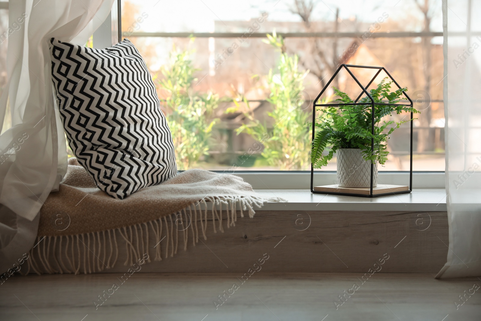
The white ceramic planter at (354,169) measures 0.09 metres across.
